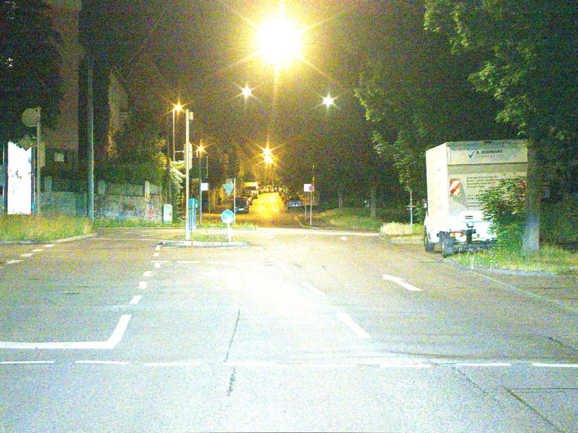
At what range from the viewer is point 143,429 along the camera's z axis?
830 cm

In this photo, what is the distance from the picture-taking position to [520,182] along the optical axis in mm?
31517

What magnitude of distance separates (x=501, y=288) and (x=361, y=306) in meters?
5.18

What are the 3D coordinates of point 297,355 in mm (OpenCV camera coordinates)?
(84, 1382, 12345)

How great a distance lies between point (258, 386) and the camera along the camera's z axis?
33.7ft

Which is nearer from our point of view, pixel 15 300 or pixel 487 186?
pixel 15 300

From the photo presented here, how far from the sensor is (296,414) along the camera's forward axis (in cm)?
889

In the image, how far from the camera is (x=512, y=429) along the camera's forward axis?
8.33m

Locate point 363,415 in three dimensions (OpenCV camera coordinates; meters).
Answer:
(0.54, 1.42, 8.91)

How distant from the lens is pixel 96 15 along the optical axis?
72925 mm

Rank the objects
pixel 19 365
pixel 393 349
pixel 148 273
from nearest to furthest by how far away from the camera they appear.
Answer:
pixel 19 365
pixel 393 349
pixel 148 273

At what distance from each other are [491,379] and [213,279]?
1269 centimetres

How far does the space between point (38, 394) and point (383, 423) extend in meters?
2.81

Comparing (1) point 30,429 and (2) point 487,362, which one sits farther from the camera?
(2) point 487,362

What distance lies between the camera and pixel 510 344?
13596mm

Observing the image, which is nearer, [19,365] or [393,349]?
[19,365]

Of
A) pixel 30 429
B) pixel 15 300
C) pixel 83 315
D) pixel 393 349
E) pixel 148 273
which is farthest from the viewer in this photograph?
pixel 148 273

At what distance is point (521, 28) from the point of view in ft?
87.8

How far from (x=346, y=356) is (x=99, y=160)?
57.6 metres

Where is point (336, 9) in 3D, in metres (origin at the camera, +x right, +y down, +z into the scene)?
(1.75, -7.51, 45.15)

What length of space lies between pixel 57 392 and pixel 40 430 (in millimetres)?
1734

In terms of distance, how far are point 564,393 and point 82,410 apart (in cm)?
383

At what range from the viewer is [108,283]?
2162 cm
